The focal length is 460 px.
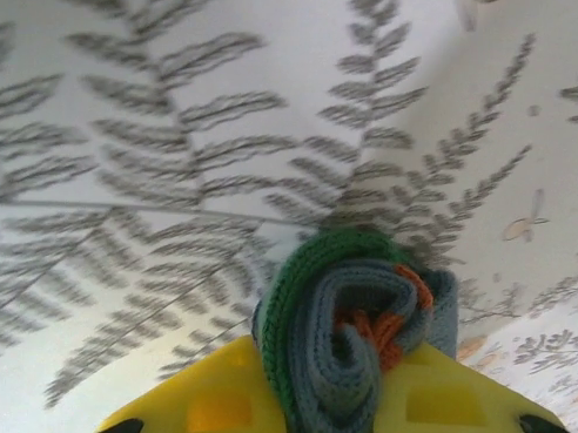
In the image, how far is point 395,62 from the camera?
68 millimetres

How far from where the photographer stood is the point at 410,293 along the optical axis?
8.4 cm

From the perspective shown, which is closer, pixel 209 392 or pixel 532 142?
pixel 209 392

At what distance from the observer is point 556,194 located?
11.4 centimetres

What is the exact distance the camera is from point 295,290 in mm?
78

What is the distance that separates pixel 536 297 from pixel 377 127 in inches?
4.68

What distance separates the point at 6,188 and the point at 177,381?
0.127ft

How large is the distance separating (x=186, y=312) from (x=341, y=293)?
0.100 feet

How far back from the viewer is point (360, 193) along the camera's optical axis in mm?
85

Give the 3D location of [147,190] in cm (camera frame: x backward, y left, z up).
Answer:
(-6.8, 2.0, 0.4)

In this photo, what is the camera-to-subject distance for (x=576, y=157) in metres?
0.10

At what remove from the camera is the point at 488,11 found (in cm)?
6.7

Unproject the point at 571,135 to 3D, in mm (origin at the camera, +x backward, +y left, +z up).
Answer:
(-98, -64, 18)

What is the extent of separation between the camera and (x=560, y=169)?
0.11 metres

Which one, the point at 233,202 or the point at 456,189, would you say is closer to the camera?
the point at 233,202

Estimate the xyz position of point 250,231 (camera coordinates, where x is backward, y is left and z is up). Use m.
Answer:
(-0.081, 0.007, -0.003)

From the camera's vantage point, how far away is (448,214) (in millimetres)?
101

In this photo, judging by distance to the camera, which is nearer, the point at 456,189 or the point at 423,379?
the point at 423,379

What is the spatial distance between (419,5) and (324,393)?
58 millimetres

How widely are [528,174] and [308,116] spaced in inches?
2.46

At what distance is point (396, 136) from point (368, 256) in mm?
24
